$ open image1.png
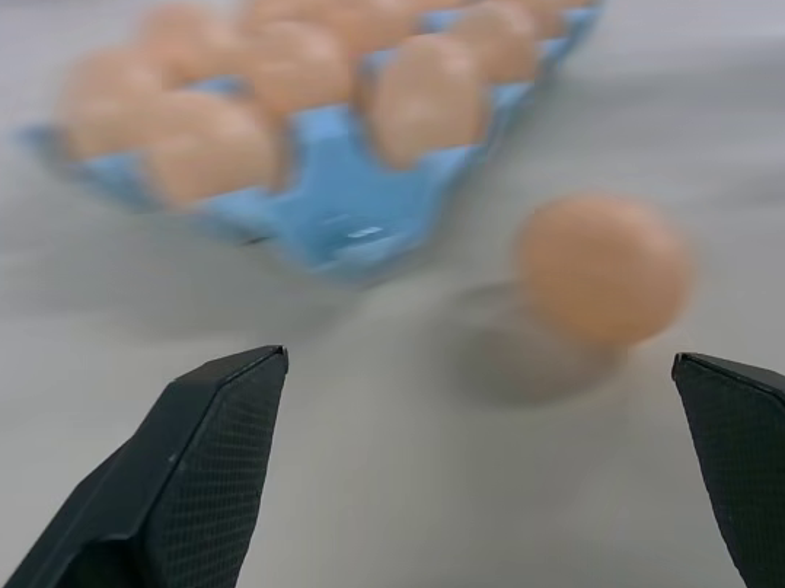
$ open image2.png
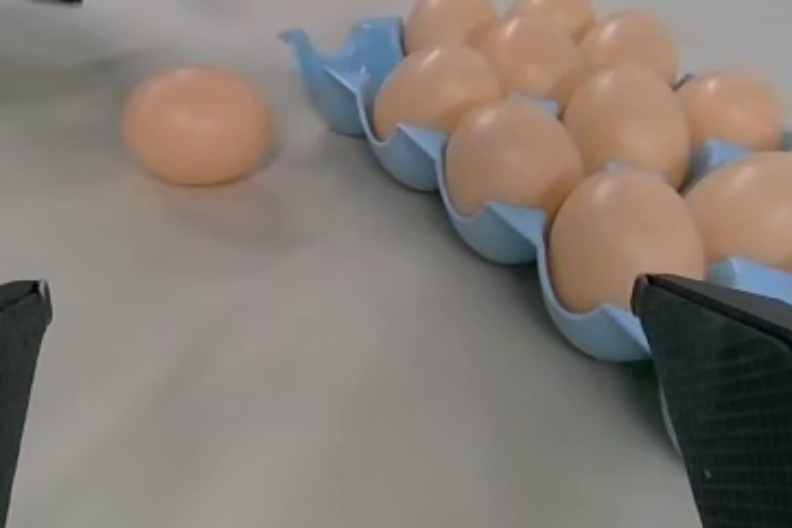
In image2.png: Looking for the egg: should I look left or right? Left
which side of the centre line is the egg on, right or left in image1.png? Right
